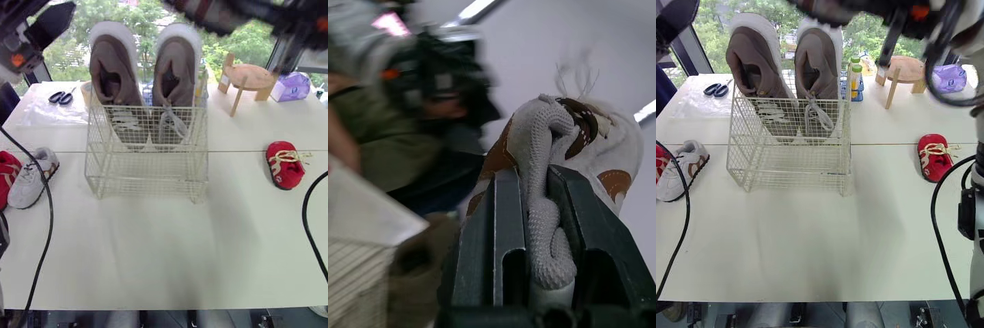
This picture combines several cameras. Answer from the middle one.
In the comparison between pixel column 460, row 233 and the small white-and-brown shoe near column 605, row 164, the closer to the camera is pixel column 460, row 233.
From the lens, pixel column 549, row 235 is about 0.069 m away.
The distance between the lens and pixel column 410, row 284 is 0.315 m.
From the viewpoint of this photo, pixel column 612, row 205 is 0.115 m away.
In this photo, of pixel column 398, row 262 and pixel column 556, row 252, the more distant one is pixel column 398, row 262.
The distance between the lens and pixel column 423, row 283 is 0.315 m.
